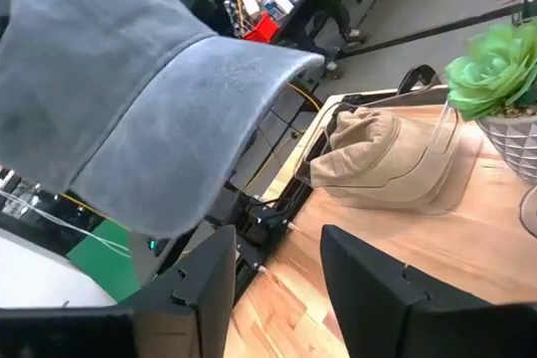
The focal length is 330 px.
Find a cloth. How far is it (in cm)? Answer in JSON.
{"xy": [381, 170], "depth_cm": 46.1}
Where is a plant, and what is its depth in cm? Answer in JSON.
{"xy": [509, 79], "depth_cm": 27.6}
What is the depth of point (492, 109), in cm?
30.0
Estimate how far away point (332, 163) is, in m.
0.514
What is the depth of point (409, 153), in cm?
44.8
